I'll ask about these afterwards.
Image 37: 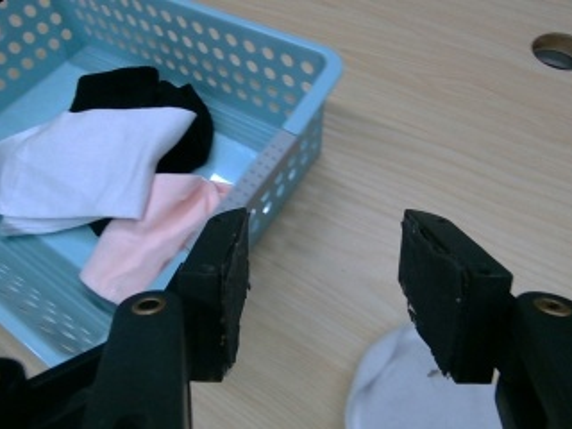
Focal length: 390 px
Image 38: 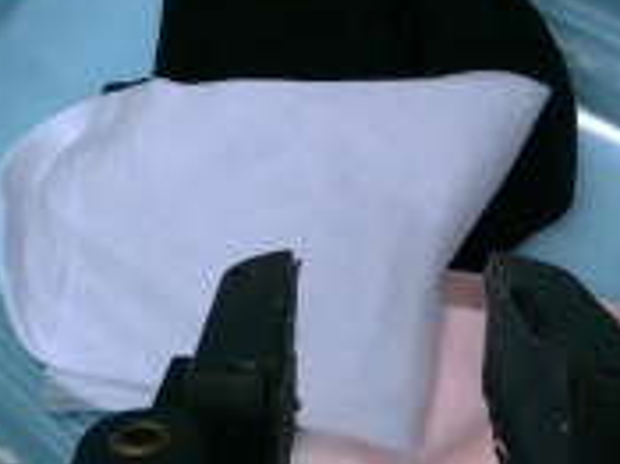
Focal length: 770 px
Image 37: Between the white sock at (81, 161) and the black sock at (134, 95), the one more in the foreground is the white sock.
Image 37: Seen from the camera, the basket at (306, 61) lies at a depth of nine inches.
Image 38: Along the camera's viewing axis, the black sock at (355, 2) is eight inches out.
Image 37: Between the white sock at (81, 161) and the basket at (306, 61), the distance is six inches.
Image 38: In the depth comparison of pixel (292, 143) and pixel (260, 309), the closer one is pixel (260, 309).
